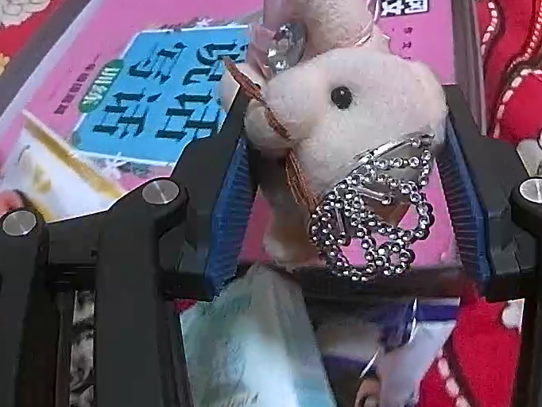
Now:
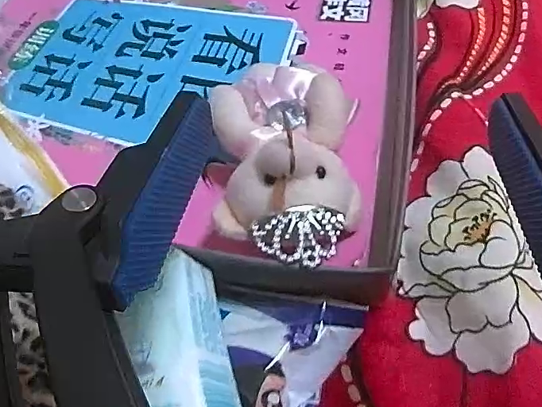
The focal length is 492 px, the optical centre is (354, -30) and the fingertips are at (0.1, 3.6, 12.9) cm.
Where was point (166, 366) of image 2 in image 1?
[260, 383]
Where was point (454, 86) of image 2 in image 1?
[523, 63]
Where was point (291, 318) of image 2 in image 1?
[383, 320]
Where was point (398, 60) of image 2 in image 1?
[463, 46]
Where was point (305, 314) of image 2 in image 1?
[396, 315]
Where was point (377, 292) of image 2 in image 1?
[465, 284]
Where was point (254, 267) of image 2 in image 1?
[341, 275]
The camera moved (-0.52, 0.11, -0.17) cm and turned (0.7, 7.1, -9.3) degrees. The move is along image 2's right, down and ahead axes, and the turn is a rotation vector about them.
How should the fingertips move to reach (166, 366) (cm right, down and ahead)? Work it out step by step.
Match in image 1: (260, 383)
Lens distortion: too large to triangulate
Depth ≈ 9.8 cm
Right of the camera ≈ -5.3 cm
Down from the camera ≈ 11.3 cm
From the fingertips = (right, down, depth) - fingertips = (-5.3, 11.3, 9.8) - (0.1, 3.6, 12.9) = (-5.4, 7.7, -3.1) cm
Between the fingers? no
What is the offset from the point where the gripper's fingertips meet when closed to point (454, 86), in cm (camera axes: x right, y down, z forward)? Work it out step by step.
Match in image 1: (523, 63)
Lens distortion: too large to triangulate
Depth ≈ 25.1 cm
Right of the camera ≈ 5.3 cm
Down from the camera ≈ 6.1 cm
From the fingertips = (right, down, depth) - fingertips = (5.3, 6.1, 25.1) - (0.1, 3.6, 12.9) = (5.2, 2.5, 12.2) cm
Between the fingers? no
